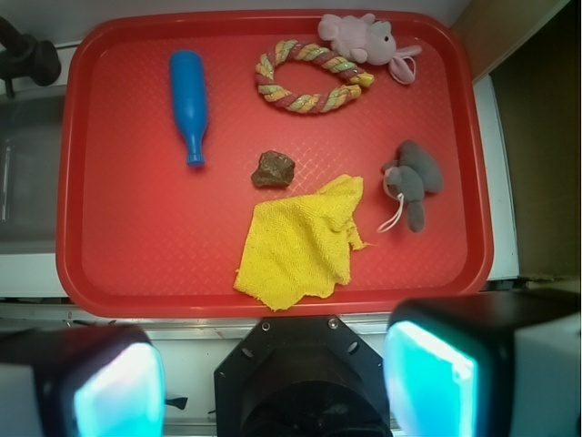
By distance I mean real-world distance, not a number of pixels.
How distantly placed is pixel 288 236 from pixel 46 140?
0.915ft

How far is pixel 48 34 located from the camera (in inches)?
11.91

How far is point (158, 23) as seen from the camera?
0.30 m

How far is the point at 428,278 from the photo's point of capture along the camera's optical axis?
0.30m

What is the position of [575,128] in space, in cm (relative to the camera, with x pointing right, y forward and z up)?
(25.8, 22.7, 8.1)

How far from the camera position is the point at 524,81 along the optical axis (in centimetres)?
27.8

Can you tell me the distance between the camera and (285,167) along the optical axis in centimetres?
28.1

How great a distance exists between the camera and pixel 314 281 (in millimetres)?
284

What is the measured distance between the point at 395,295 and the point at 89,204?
0.32 meters

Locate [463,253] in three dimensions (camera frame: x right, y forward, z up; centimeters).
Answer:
(19.2, 30.1, -3.1)

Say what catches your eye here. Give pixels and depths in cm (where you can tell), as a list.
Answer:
- gray animal [413,181]: 26.5 cm
- yellow cloth [304,241]: 27.7 cm
- red tray [127,265]: 28.8 cm
- pink plush animal [365,41]: 29.7 cm
- coloured rope ring [310,76]
- blue bottle [189,106]: 27.8 cm

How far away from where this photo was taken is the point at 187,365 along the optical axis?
0.28 m

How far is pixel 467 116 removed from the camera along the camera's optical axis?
0.30 meters

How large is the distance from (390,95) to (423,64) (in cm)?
5.8

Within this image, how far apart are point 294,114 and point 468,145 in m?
0.18
